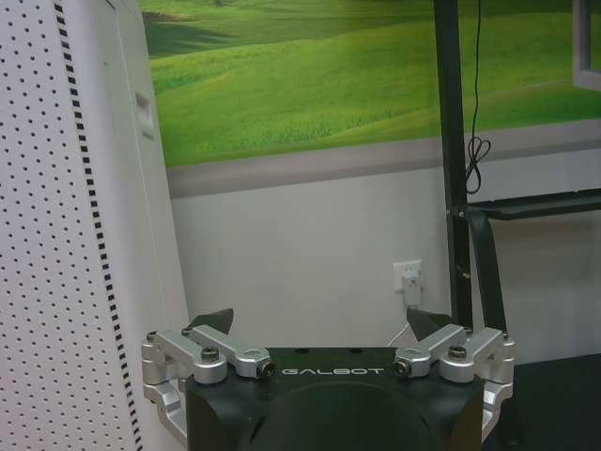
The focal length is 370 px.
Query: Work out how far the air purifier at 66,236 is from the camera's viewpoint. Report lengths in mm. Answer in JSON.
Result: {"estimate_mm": 478}
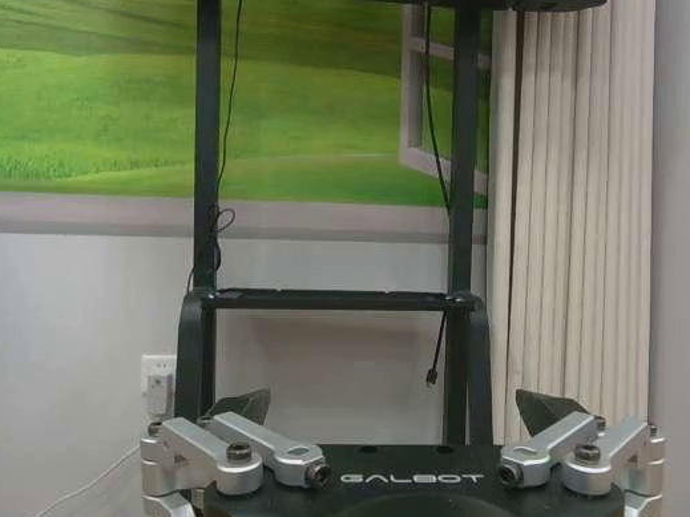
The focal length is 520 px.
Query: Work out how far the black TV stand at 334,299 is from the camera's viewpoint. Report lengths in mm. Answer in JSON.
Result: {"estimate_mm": 892}
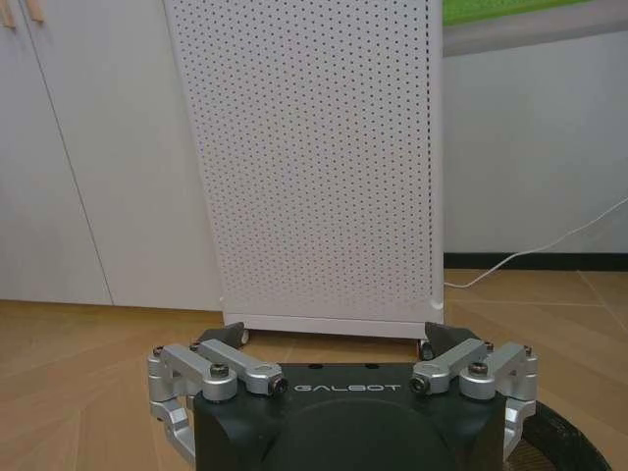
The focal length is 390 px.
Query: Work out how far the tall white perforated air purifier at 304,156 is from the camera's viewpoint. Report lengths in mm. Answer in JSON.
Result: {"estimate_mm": 832}
